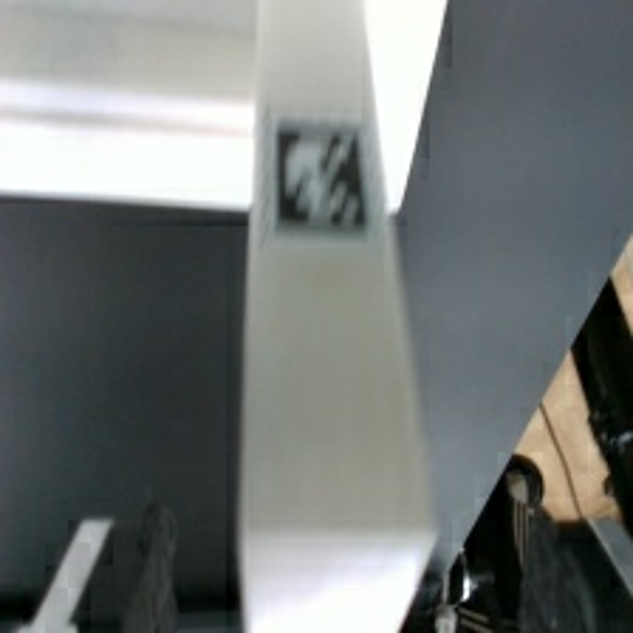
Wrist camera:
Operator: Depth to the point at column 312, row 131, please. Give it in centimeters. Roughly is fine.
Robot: 11 cm
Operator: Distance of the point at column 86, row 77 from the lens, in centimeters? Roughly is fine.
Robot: 16 cm
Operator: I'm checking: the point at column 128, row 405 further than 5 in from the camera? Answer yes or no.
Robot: yes
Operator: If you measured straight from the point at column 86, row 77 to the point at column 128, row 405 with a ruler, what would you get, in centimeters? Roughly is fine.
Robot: 16 cm
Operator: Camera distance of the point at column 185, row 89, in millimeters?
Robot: 166 mm
